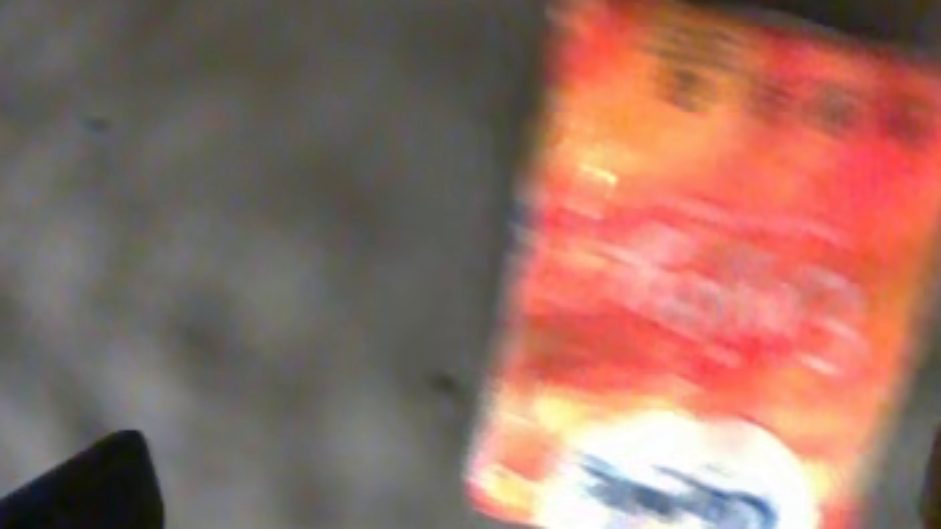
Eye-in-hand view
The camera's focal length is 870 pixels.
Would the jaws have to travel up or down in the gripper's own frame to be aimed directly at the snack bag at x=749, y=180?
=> up
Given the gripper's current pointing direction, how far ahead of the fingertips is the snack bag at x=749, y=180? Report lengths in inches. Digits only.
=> 0.8
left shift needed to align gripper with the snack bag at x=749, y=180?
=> No
